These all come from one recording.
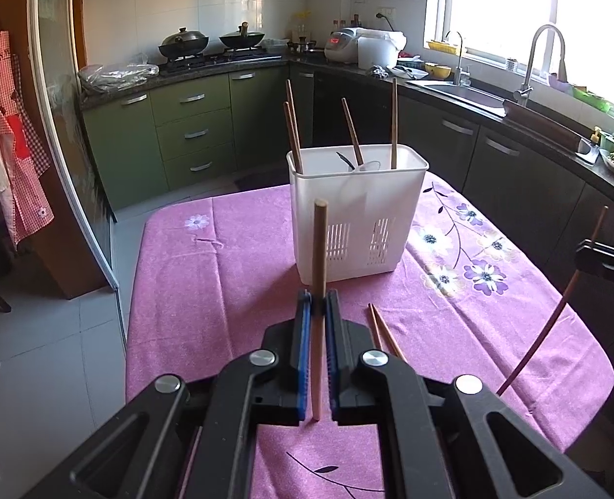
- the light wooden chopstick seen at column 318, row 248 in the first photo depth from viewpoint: 0.130m.
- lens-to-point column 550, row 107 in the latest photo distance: 0.910m.
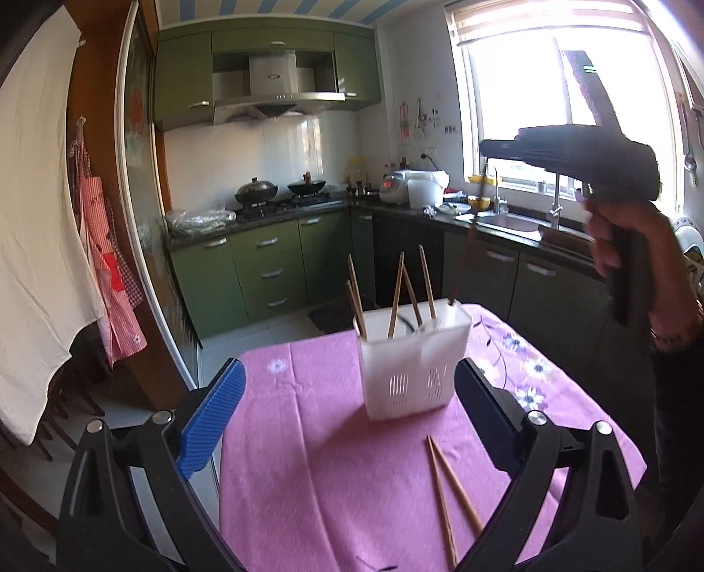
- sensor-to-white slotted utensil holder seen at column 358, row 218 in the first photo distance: 0.318m.
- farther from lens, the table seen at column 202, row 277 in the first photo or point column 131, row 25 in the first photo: Point column 131, row 25 in the first photo.
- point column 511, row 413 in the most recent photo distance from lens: 0.071m.
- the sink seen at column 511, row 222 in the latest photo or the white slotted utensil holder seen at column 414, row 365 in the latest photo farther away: The sink.
